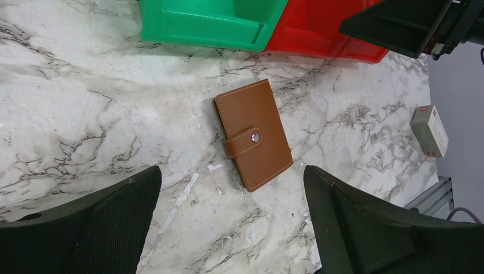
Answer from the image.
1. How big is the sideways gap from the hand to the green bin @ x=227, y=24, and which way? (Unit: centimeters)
left 0.6 cm
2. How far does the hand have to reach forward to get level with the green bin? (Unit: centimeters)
12.4 cm
